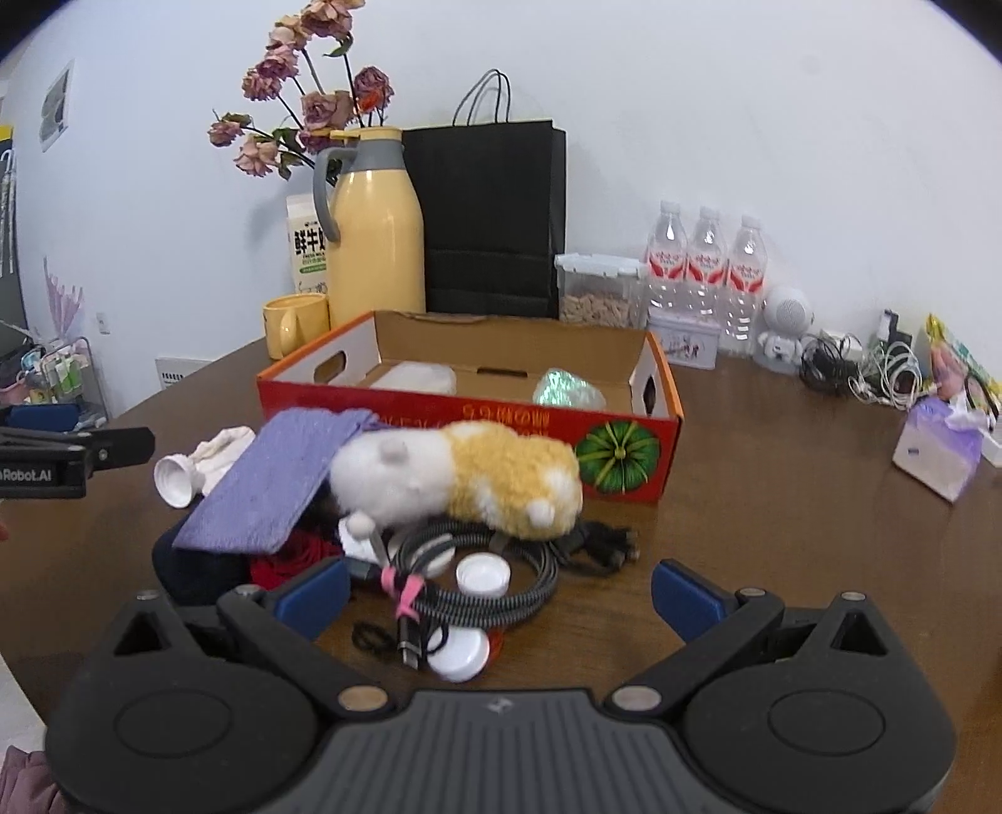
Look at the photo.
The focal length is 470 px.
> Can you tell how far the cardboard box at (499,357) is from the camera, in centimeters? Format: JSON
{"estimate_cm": 52.7}
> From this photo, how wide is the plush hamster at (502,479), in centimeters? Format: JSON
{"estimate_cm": 5.4}
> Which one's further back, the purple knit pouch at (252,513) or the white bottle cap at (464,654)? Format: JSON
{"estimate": "purple knit pouch"}
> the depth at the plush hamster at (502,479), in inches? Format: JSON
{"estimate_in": 9.3}
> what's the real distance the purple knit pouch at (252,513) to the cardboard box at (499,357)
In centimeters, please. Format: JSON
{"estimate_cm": 35.2}
